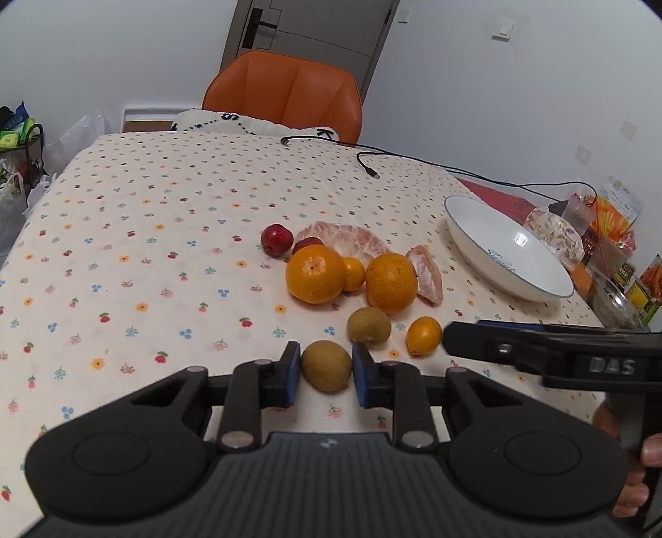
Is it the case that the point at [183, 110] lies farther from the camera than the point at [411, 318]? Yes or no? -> Yes
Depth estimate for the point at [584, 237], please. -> ~61.5cm
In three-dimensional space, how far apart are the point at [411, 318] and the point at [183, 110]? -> ~162.3cm
